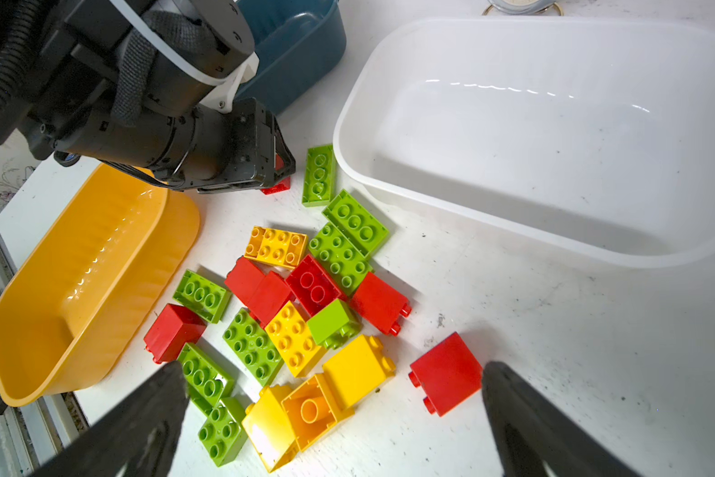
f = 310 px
Prompt: Measured from the gripper's fingertips, which is farther: the green lego at <248, 339> or the white container at <577, 131>?
(1) the green lego
(2) the white container
Response: 2

Prompt: For a robot that picked up the white container at <577, 131>, which way would it carry it to reach the red lego at <448, 371>, left or right in the frame?
(1) right
(2) left
Response: 2

Prompt: Which vertical direction in the image is the red lego at <448, 371> from the white container at <577, 131>? Choose up or down.
(1) down
(2) up
Response: 1

